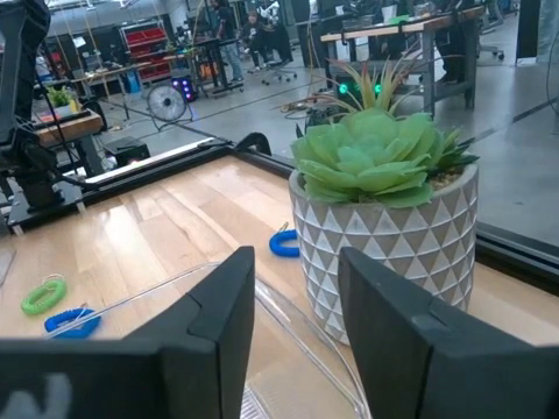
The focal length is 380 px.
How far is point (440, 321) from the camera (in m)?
0.065
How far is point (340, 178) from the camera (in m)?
0.222
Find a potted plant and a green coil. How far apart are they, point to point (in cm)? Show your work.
Potted plant: pixel (383, 179), depth: about 21.0 cm
Green coil: pixel (47, 295), depth: about 44.8 cm
Gap across the image: about 34.2 cm
Depth gap = 44.8 - 21.0 = 23.8 cm
Total distance = sqrt(gap across the image^2 + depth gap^2) = sqrt(34.2^2 + 23.8^2) = 41.7 cm
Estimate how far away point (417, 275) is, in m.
0.240
